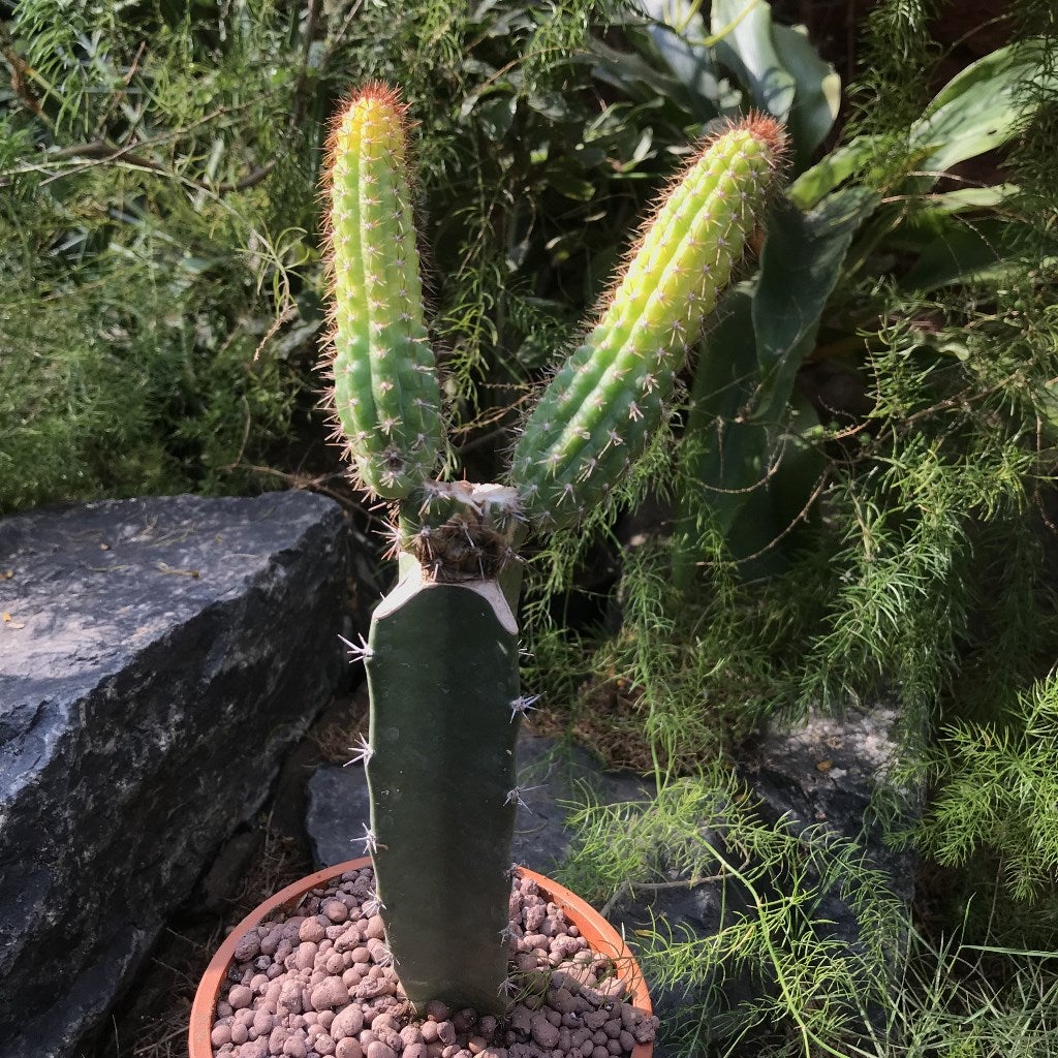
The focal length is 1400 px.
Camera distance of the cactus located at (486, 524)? 411mm
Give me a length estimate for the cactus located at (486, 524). 275mm
